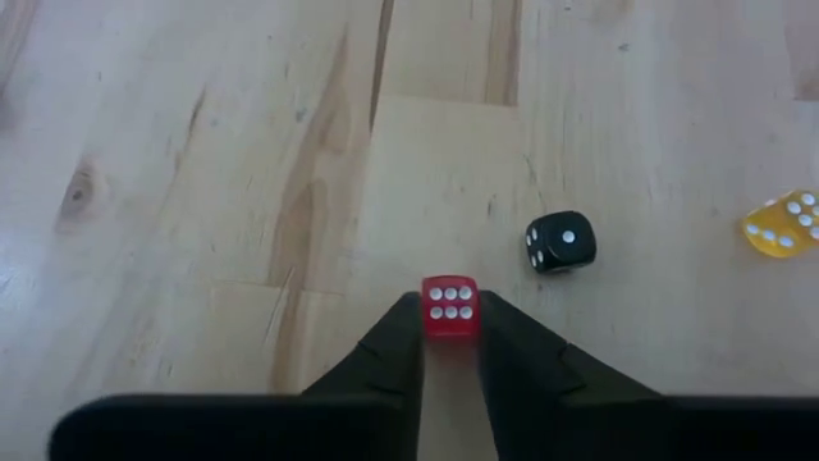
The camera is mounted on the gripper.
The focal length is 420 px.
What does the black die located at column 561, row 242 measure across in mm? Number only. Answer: 17
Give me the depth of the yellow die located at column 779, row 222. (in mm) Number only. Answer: 109
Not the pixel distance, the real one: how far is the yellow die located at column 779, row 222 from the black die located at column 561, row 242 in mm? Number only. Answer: 61
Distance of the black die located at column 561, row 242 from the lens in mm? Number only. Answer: 103
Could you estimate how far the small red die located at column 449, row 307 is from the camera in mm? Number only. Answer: 102
